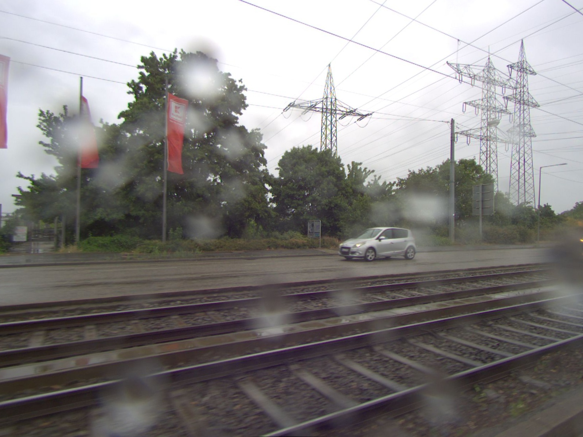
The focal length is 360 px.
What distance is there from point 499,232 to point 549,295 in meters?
33.1

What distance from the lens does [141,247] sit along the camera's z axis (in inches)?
768

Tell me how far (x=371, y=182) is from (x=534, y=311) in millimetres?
31660

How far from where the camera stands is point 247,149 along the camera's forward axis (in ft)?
88.6

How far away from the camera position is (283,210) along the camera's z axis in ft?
117

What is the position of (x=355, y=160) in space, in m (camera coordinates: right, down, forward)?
(6.61, -5.80, 37.23)

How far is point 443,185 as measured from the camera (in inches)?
1683

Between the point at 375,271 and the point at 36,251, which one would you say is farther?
the point at 36,251

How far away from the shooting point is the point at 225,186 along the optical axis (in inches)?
1061

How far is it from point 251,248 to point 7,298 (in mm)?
14256

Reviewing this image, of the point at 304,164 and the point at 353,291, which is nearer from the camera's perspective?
the point at 353,291

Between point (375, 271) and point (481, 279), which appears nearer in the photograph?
point (481, 279)

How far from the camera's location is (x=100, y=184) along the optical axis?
22769 millimetres

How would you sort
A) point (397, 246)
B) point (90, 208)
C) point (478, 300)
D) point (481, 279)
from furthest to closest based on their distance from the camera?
1. point (90, 208)
2. point (397, 246)
3. point (481, 279)
4. point (478, 300)

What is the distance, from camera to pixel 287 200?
2978 centimetres

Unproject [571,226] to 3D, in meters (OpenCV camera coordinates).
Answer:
(36.73, 1.01, 47.29)

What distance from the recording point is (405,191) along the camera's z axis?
44053 mm

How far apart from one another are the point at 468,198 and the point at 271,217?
82.6 ft

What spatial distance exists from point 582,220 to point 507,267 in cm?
4766

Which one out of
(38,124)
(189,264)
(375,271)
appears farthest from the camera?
(38,124)

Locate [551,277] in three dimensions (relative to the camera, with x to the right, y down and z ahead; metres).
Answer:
(7.93, 1.73, 11.00)

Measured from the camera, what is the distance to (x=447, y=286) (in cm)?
980

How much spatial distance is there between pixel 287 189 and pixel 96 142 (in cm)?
1420
